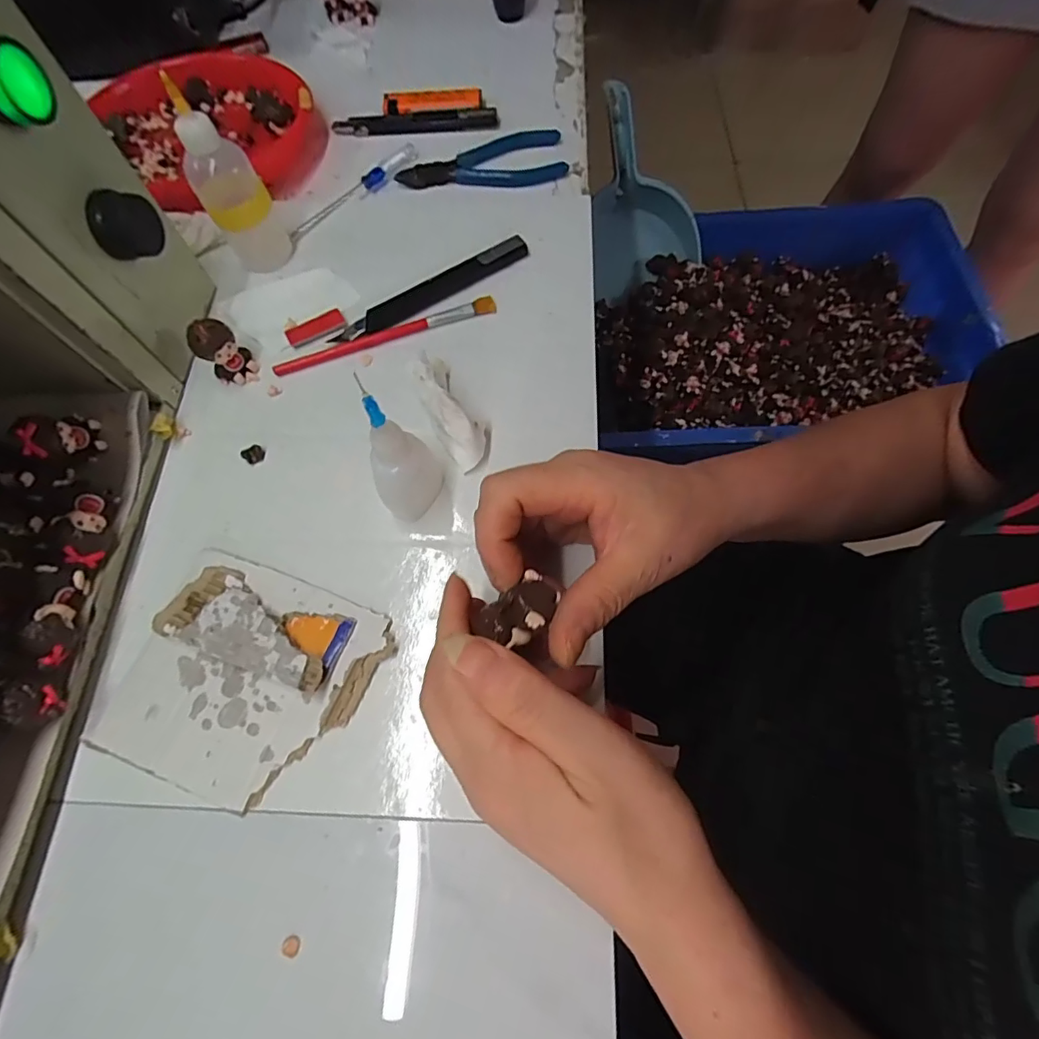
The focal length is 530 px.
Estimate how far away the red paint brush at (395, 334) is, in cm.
33.2
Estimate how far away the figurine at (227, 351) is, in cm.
31.1
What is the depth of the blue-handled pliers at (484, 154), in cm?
39.5
